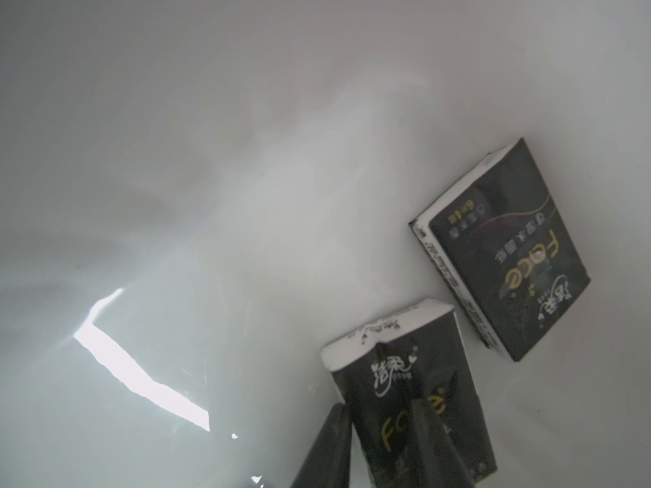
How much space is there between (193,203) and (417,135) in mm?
80

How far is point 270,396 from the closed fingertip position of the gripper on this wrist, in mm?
33

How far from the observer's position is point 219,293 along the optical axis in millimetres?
92

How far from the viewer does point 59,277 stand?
8.6cm

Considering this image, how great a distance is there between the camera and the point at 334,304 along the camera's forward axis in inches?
3.84

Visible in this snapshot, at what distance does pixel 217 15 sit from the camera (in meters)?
0.090

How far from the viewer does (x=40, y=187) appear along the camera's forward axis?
0.278ft

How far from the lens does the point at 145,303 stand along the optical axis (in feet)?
0.291

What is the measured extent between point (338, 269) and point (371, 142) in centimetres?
4.4

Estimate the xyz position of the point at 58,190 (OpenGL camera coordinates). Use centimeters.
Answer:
(-7.1, 1.3, -8.5)

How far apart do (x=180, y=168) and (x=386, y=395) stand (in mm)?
89

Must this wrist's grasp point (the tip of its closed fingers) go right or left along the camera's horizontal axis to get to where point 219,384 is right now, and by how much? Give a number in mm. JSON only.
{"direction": "left", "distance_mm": 48}

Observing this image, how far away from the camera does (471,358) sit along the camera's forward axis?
0.350 ft

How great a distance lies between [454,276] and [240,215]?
7.5cm

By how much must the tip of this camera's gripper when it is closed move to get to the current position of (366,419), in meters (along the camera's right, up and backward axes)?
(-0.001, 0.005, 0.014)

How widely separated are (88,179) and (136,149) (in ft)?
0.047

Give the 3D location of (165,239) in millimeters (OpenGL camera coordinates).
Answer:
(-47, 1, -90)

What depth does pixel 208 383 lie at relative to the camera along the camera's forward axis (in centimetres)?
9.3

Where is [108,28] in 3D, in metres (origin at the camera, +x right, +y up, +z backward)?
(-0.059, 0.055, -0.086)

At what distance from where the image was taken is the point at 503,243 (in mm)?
89
